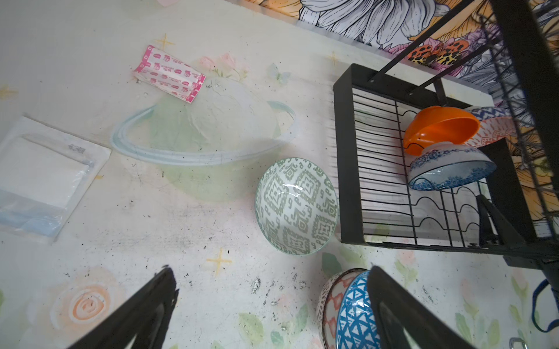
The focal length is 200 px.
How far should the end effector advance along its axis to be level with the blue geometric bowl at (x=356, y=330)? No need to be exact. Tell me briefly.
Approx. 47 mm.
how far till the fingertips are even with the blue floral bowl at (x=445, y=159)
No need to be exact. Answer in a sentence.
That'd be 217 mm.
For the fingertips to meet the pink-and-white packet, what sideways, vertical and forward/back shift is required? No need to be exact. Answer in a sentence.
Head 163 mm to the left, 78 mm up and 269 mm forward.
